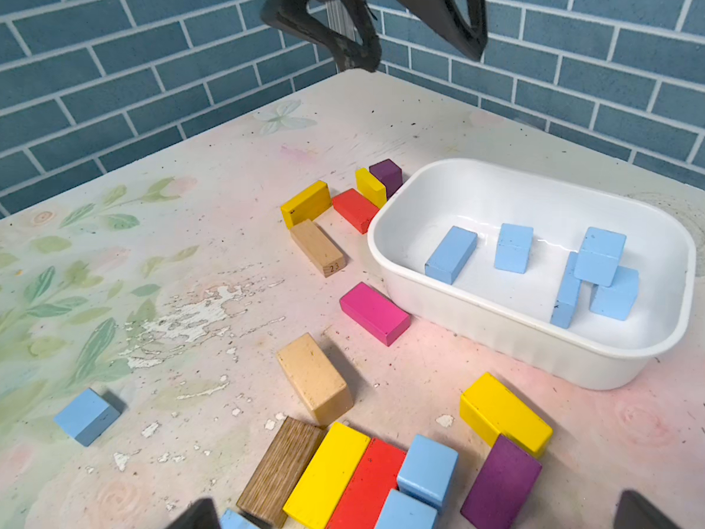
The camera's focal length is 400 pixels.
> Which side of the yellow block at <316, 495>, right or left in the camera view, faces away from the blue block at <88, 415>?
right
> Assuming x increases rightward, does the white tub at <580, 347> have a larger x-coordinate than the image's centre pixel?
yes
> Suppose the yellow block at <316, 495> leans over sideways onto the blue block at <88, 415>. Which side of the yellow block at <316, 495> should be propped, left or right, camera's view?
left
